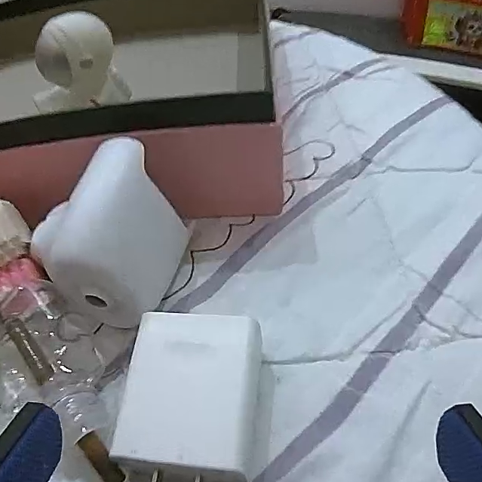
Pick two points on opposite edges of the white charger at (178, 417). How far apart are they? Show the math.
Real size ≈ 3.9 cm
Opposite edges: (119, 413), (253, 423)
Size in the image = √((253 − 119)² + (423 − 413)²) = 134 px
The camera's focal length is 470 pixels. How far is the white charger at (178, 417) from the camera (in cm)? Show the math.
Distance = focal length × real size / size in the image = 470 × 3.9 / 134 = 13.7 cm
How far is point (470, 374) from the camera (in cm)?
14.7
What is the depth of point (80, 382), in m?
0.144
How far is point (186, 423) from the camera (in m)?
0.125
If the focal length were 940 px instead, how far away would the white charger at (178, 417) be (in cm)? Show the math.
Distance = focal length × real size / size in the image = 940 × 3.9 / 134 = 27.4 cm
